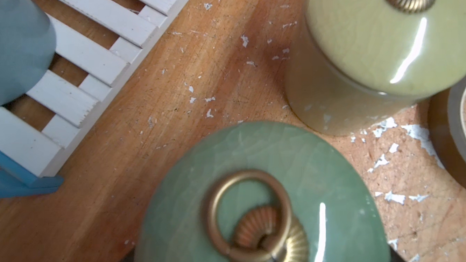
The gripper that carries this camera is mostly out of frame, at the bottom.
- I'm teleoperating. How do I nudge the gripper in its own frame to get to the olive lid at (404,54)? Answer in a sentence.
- To touch the olive lid at (404,54), the robot must shift its gripper 56 millimeters right, 65 millimeters up and 29 millimeters forward.
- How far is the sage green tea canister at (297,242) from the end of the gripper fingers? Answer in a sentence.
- The Euclidean distance from the gripper fingertips to the sage green tea canister at (297,242) is 45 millimeters.
